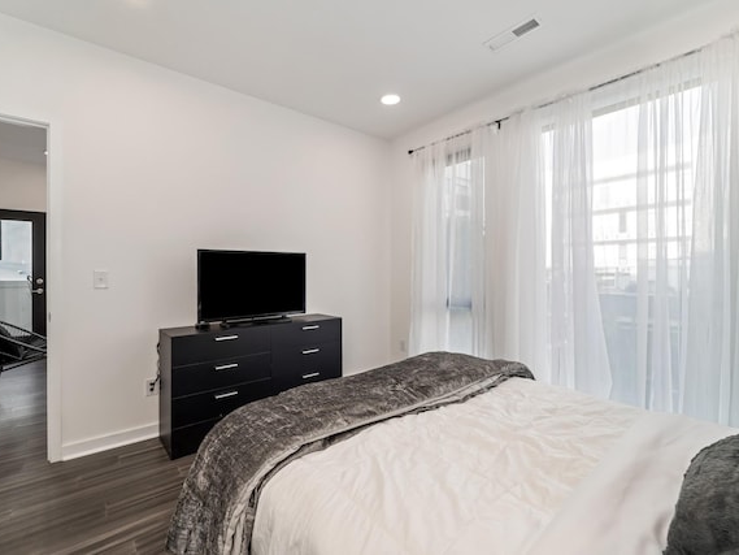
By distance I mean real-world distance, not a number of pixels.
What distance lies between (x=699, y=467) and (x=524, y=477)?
406 millimetres

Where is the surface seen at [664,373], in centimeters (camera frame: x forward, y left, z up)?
(222, -176, -58)

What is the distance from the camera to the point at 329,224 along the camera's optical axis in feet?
12.1

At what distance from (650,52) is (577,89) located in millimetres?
419

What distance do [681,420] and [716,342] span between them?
3.10ft

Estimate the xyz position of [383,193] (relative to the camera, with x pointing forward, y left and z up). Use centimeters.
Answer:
(420, -16, 99)

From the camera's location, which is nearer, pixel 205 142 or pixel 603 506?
pixel 603 506

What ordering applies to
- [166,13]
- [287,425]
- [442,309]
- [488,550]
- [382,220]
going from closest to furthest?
1. [488,550]
2. [287,425]
3. [166,13]
4. [442,309]
5. [382,220]

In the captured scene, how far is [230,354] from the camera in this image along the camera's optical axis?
2516mm

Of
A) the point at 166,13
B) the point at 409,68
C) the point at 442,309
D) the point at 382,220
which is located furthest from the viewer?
the point at 382,220

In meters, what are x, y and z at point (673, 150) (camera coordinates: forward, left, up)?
(2.23, -1.81, 0.76)

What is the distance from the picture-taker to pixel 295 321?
296 cm

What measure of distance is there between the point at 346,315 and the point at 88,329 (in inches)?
87.9

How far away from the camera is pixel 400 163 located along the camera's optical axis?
4089 mm

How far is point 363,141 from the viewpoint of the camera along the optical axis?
3.97 m

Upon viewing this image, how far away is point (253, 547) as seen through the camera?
1011mm

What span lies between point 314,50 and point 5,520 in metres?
3.18

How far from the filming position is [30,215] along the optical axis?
486 centimetres

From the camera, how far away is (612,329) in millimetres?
2461

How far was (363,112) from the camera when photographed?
3452 mm

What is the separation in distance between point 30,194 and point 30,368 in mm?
2457

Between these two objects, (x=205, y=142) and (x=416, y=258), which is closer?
(x=205, y=142)

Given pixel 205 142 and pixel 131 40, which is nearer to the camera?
pixel 131 40
